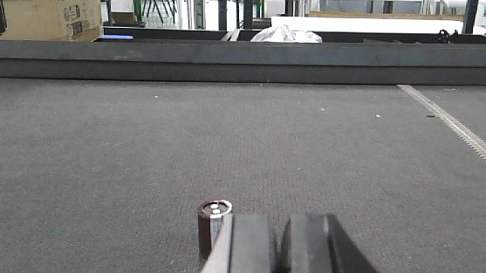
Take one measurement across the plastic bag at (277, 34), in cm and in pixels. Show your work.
Actual span ≈ 22.7 cm
Endpoints: (257, 34), (314, 34)
Span in pixels = 314 - 257 = 57 px
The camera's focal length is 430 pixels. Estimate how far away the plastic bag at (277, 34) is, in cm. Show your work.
Depth = focal length * actual span / span in pixels = 430 * 22.7 / 57 = 171.2 cm
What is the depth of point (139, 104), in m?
0.748
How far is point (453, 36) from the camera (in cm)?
181.7
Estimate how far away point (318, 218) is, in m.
0.111
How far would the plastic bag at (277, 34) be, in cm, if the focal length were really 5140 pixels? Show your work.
Depth = focal length * actual span / span in pixels = 5140 * 22.7 / 57 = 2047.0 cm
